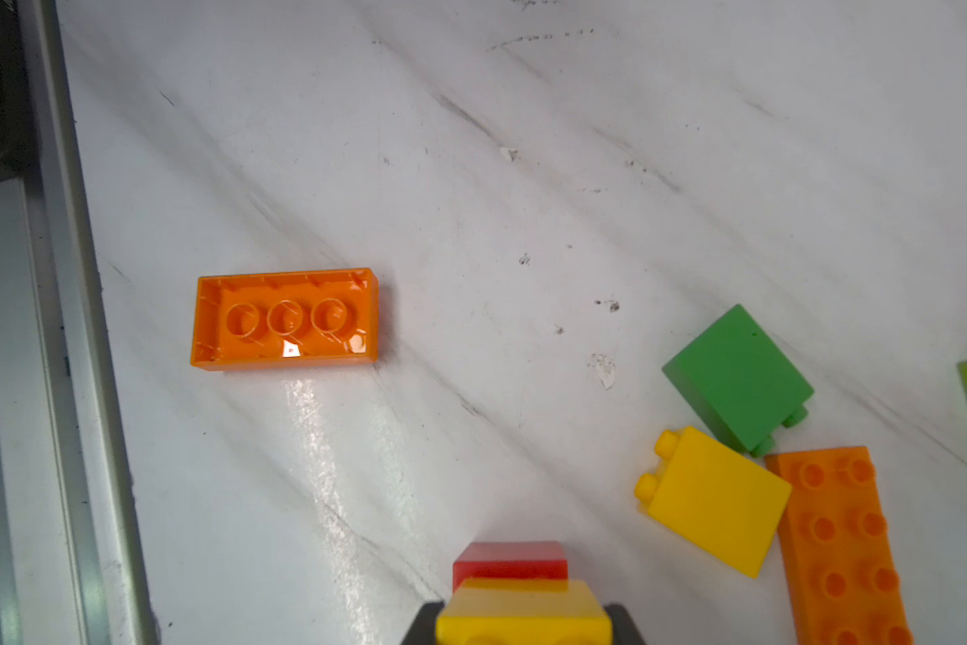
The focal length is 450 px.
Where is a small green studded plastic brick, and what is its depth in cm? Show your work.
Pixel: (732, 374)
Edges: (702, 420), (781, 352)
Apparent span = √((781 - 702)² + (420 - 352)²) = 104 px
Physical span ≈ 3.4 cm
Depth = focal length · physical span / apparent span = 450 · 3.4 / 104 = 14.7 cm
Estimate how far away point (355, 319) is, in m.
0.168
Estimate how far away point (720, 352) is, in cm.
15.7
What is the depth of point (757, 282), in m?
0.178
